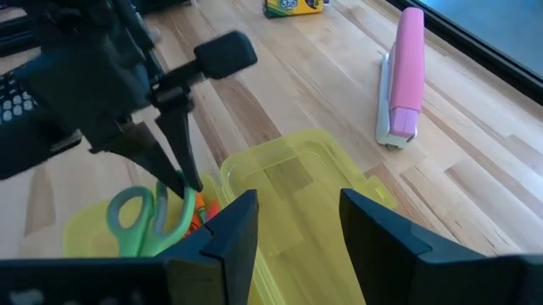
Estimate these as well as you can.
Quick check: fingertips to the lid at pixel (299, 168), along the approach axis, how far?
(A) 6.5 centimeters
(B) 20.3 centimeters
(C) 3.7 centimeters
(D) 11.5 centimeters
B
